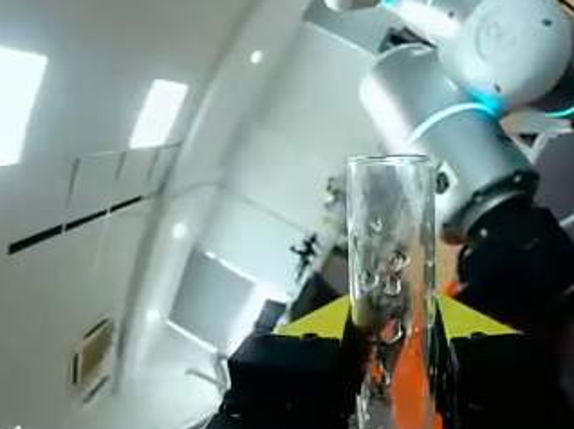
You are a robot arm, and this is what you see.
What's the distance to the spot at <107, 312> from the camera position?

3.867 m

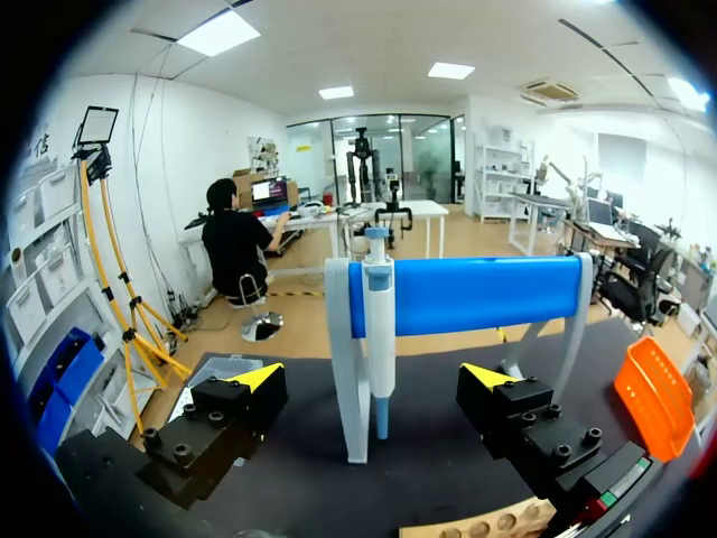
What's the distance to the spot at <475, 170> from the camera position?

3.864 m

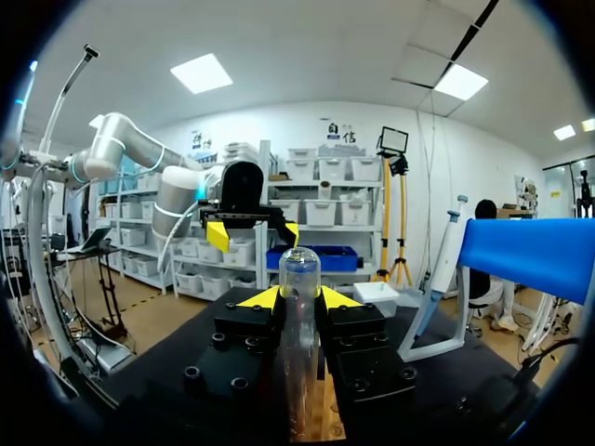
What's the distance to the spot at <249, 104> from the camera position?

2.444 m

